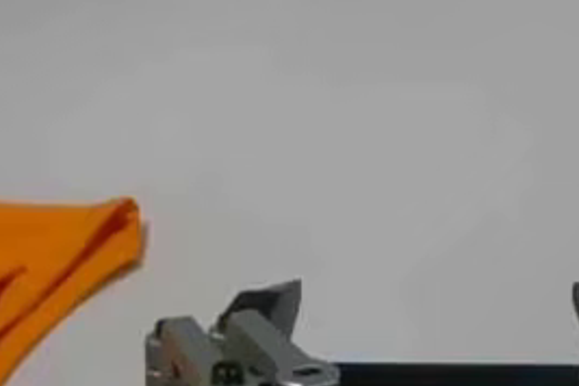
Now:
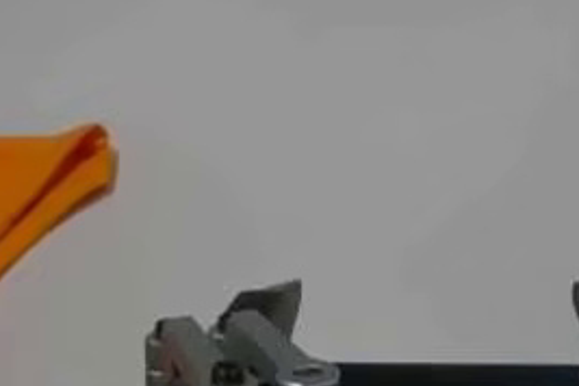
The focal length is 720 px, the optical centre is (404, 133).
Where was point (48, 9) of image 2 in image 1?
[87, 71]
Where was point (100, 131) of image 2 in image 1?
[132, 204]
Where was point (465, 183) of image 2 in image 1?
[486, 273]
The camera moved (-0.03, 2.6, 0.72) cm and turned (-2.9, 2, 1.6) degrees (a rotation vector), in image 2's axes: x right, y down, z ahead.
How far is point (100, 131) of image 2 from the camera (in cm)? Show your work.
Same point in image 1: (132, 204)
Lens distortion: small
With the camera's turn undone = (132, 204) rotated by (2.9, -2, -1.6) degrees = (106, 176)
Disparity in y = 176 - 131 = 45 px
Pixels from centre = 176 - 133 = 43 px
Depth = (focal length · move down - pixels from centre · move ahead) / disparity = (720 · 2.6 - 43 · 0.72) / 45 = (1872 - 30.96) / 45 = 1841.04 / 45 = 40.9 cm
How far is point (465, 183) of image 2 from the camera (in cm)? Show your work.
Same point in image 1: (486, 273)
Lens distortion: small
With the camera's turn undone = (486, 273) rotated by (2.9, -2, -1.6) degrees = (463, 233)
Disparity in y = 233 - 183 = 50 px
Pixels from centre = 233 - 133 = 100 px
Depth = (focal length · move down - pixels from centre · move ahead) / disparity = (720 · 2.6 - 100 · 0.72) / 50 = (1872 - 72) / 50 = 1800 / 50 = 36.0 cm
